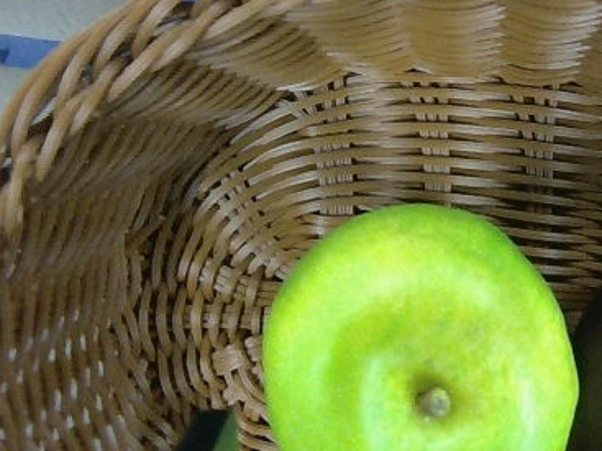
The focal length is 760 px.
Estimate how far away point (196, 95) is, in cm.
19.9
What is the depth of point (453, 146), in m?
0.236
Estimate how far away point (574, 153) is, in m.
0.240
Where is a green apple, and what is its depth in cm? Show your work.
Pixel: (422, 368)
Edges: (270, 417), (564, 325)
Size in the image = sqrt((564 - 270)^2 + (417 - 325)^2) = 308 px
True size ≈ 7.4 cm
Distance = focal length * true size / size in the image = 760 * 7.4 / 308 = 18.3 cm
